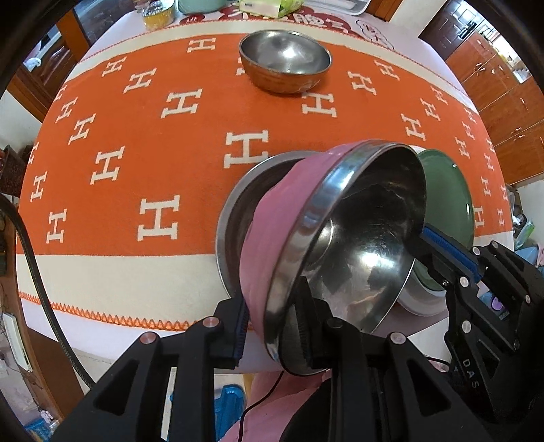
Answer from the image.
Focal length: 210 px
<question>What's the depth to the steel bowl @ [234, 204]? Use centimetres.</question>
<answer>15.4 centimetres</answer>
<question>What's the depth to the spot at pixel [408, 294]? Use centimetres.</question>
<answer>19.6 centimetres</answer>
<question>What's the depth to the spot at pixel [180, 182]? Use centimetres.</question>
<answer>20.1 centimetres</answer>
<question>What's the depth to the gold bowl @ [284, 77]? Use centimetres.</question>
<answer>18.0 centimetres</answer>
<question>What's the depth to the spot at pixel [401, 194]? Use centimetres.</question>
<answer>11.7 centimetres</answer>
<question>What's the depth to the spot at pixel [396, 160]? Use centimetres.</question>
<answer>9.6 centimetres</answer>
